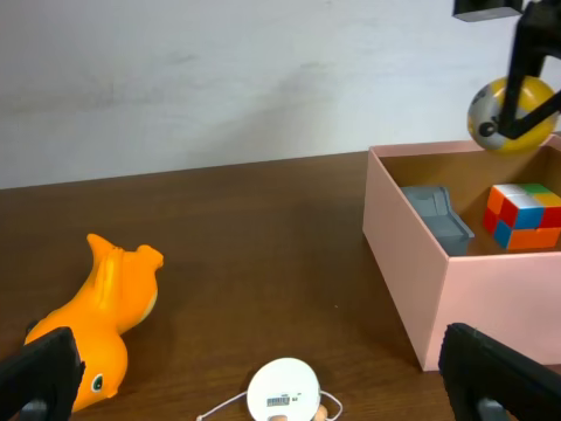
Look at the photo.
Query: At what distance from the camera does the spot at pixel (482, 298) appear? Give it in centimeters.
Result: approx. 24 cm
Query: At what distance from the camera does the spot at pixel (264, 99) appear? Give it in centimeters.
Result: approx. 58 cm
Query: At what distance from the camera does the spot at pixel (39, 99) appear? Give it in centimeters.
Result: approx. 53 cm
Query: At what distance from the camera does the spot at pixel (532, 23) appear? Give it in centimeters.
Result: approx. 26 cm
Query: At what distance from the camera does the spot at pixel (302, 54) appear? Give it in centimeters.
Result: approx. 56 cm
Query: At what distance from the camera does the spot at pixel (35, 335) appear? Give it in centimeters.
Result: approx. 23 cm
